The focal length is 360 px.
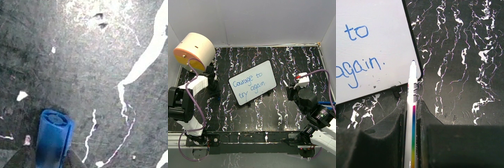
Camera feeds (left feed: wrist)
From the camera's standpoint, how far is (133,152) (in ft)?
0.54

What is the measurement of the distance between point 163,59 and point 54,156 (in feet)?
0.19

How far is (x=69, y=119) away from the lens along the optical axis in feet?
0.46

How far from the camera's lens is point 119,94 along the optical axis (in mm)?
145

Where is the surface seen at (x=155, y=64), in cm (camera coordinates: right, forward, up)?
(2.7, 14.1, 0.7)

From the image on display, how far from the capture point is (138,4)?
12.6 cm

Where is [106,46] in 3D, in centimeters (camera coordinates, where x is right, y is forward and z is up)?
(0.8, 13.2, 1.3)

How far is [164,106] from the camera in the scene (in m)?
0.15

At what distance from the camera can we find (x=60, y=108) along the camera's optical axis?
0.14 metres

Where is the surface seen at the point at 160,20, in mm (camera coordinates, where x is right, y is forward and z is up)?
(26, 131, 22)

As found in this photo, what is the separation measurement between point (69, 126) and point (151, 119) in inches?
1.52

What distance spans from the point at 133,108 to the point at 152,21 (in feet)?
0.12

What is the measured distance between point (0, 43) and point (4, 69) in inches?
0.41

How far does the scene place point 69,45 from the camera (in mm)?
129

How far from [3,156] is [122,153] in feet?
0.18

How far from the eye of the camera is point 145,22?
5.12 inches

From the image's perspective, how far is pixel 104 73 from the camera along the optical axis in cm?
13.8
